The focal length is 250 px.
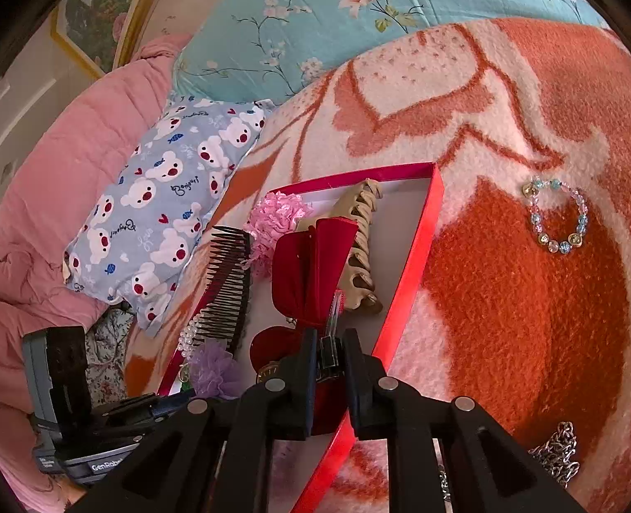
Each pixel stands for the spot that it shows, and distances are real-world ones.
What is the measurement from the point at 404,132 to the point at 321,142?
0.430ft

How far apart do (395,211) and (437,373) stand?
12.7 centimetres

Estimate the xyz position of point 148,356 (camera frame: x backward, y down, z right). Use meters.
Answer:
(-0.351, 0.170, -0.295)

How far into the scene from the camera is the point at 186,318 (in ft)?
1.064

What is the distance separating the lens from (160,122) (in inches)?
17.35

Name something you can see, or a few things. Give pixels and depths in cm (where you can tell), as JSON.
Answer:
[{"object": "metal watch band", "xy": [330, 356]}, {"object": "beaded bracelet", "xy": [559, 213]}, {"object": "bear-print pillow", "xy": [167, 218], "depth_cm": 39.6}]

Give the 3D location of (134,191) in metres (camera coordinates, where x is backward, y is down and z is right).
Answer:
(-0.376, -0.126, -0.339)

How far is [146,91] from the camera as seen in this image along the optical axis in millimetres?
461

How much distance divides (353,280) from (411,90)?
0.915 feet

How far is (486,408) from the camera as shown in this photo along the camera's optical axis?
90 millimetres

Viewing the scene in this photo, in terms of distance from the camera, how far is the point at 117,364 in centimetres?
52.8

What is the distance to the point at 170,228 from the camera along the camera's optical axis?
40.1 centimetres

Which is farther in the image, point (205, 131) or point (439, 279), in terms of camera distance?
point (205, 131)

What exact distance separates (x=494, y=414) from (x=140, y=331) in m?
0.572

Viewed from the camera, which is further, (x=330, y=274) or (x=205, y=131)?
(x=205, y=131)

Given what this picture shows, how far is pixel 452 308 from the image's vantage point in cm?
13.1

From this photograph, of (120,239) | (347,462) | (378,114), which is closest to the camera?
(347,462)

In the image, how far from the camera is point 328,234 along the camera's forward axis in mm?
134
